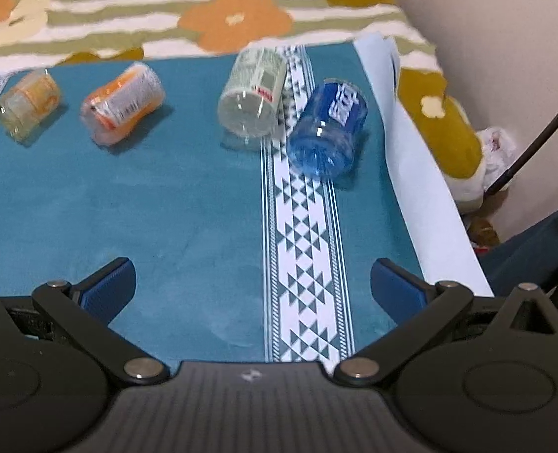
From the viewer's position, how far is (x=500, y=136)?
2.439ft

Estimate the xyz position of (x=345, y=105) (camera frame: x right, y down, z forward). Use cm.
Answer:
(6.5, -11.4, 33.5)

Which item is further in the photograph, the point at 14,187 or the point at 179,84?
the point at 179,84

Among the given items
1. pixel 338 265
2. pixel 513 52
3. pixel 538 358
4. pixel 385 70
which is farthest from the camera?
pixel 513 52

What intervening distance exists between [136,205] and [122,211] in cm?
1.6

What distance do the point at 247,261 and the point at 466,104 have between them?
0.860 m

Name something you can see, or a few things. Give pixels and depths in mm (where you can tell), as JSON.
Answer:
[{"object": "white patterned band", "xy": [305, 241]}, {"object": "clear cup", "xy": [253, 93]}, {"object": "orange cup", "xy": [122, 103], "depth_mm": 334}, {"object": "yellow cup", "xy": [29, 106], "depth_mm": 338}, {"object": "blue cup", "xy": [330, 128], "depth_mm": 318}, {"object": "teal cloth", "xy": [108, 216], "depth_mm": 330}]

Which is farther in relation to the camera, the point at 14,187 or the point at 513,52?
the point at 513,52

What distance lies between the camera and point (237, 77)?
35.2 centimetres

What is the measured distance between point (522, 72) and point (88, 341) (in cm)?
89.0

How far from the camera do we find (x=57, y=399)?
0.149 feet

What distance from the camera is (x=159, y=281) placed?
305mm

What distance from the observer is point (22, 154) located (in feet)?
1.174

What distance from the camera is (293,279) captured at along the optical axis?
0.315 metres

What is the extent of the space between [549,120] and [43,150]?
888 mm

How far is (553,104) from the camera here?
57.0cm

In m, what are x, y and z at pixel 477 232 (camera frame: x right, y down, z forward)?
(0.484, 0.028, 0.805)

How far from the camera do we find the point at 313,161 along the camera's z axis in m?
0.346
